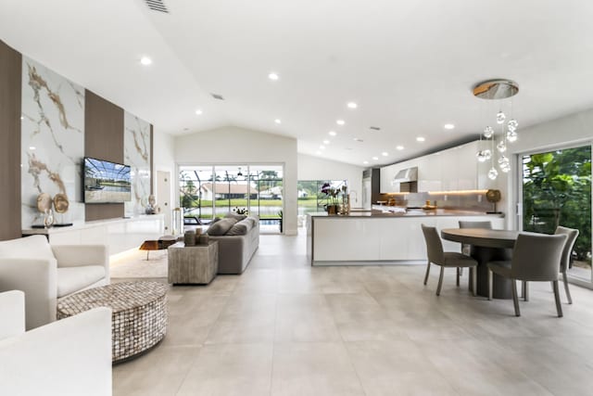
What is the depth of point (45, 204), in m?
4.211
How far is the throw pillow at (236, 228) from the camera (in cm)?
482.4
